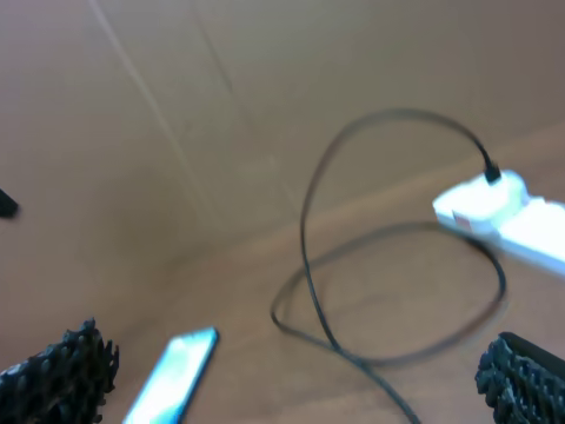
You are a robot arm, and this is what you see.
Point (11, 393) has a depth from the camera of 6.6 centimetres.
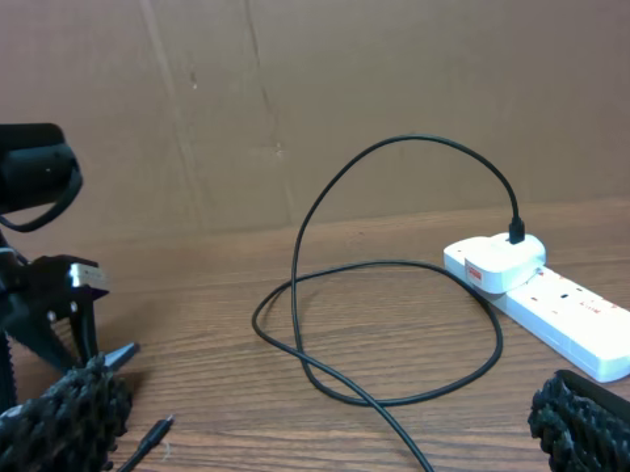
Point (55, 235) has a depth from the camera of 75.4 centimetres.
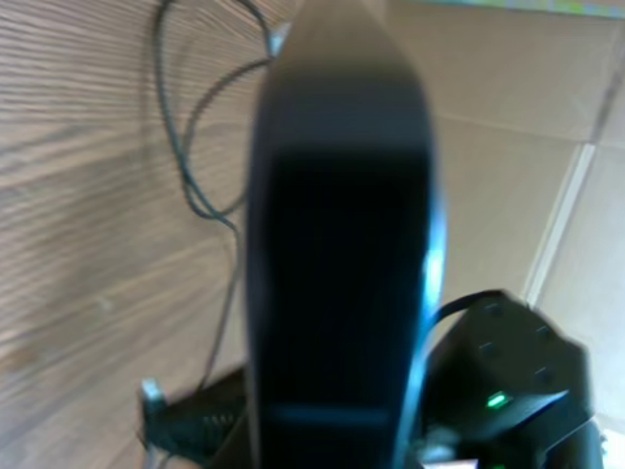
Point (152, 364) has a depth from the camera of 39.9 centimetres.
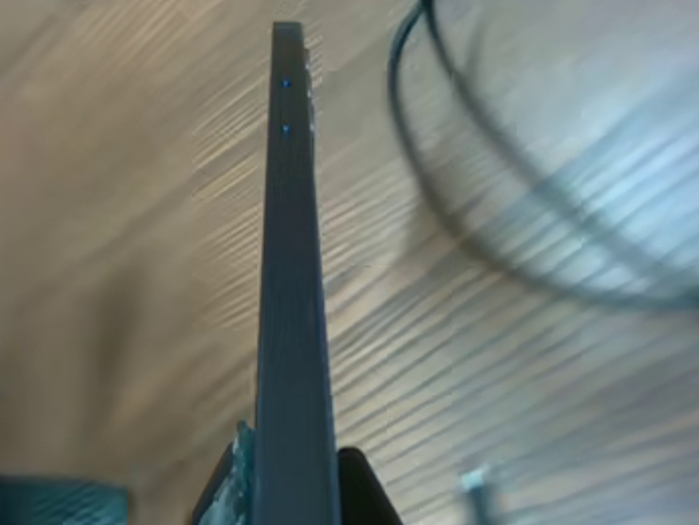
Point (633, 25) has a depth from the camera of 28.0 centimetres.
